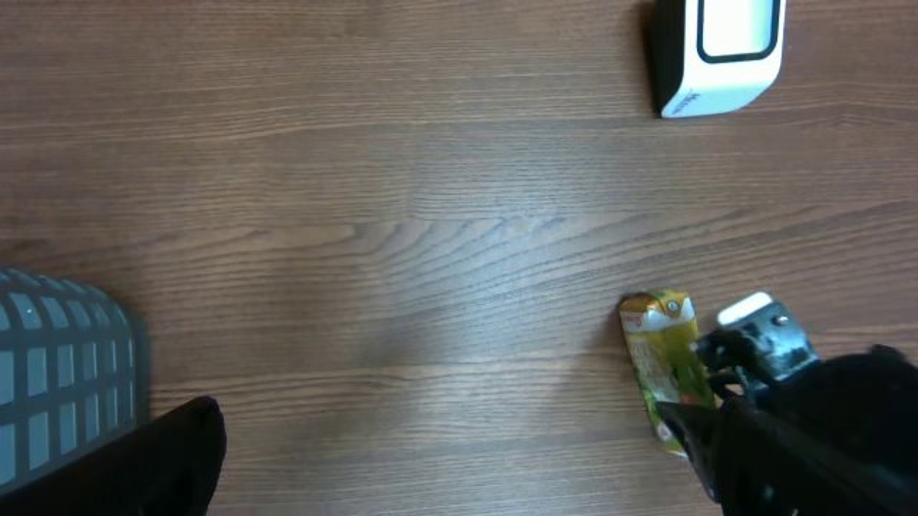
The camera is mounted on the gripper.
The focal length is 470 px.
Operator: Tell me the along-axis distance from the gripper's tips to the grey basket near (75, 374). Give it in m.
Robot: Looks like 0.150 metres.
Operator: can u tell if the grey basket is left or right of gripper
Robot: I'm going with left.
